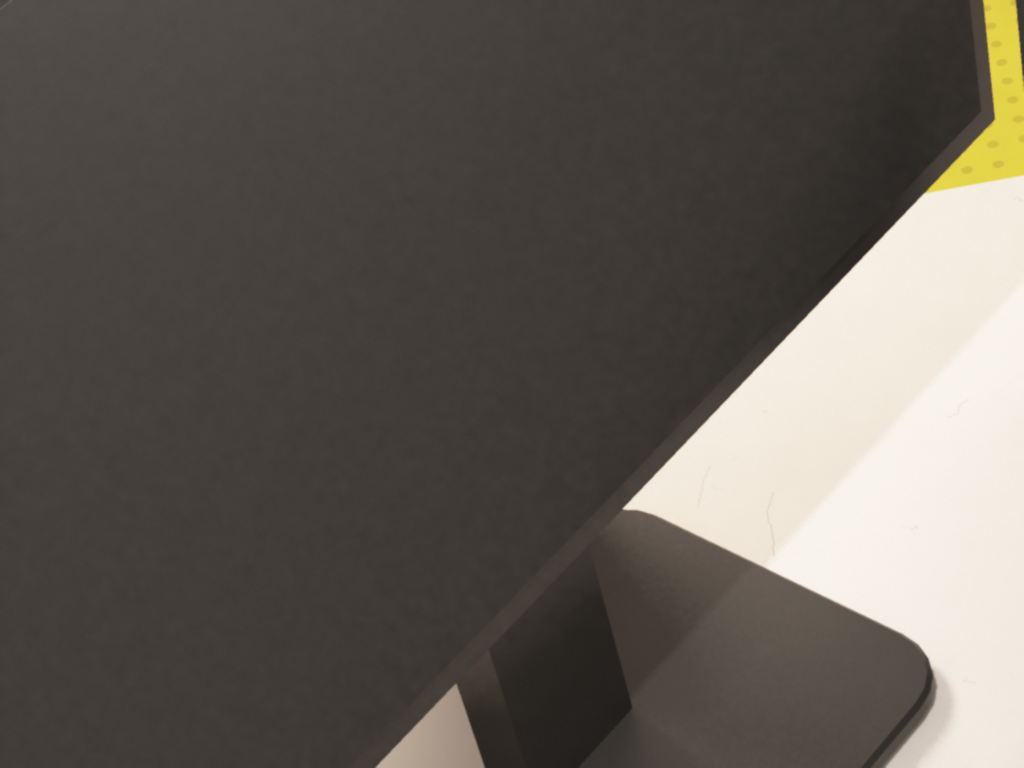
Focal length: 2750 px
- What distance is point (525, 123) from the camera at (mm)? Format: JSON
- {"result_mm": 834}
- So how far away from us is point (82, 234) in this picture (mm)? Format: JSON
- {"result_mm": 708}
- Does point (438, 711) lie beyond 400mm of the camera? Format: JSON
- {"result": true}
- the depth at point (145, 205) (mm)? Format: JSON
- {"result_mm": 722}
